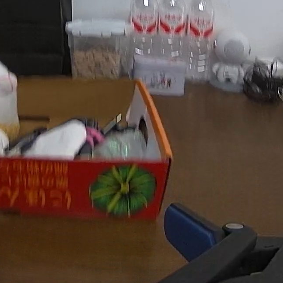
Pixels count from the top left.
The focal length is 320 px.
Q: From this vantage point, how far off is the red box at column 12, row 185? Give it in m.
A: The depth is 0.27m.
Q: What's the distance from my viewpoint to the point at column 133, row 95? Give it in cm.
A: I'd say 48cm.
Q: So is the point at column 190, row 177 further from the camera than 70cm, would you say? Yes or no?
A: No
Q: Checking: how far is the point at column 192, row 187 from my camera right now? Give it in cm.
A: The depth is 37cm.
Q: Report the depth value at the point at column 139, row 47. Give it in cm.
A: It's 67cm away.
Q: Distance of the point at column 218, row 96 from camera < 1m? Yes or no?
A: Yes
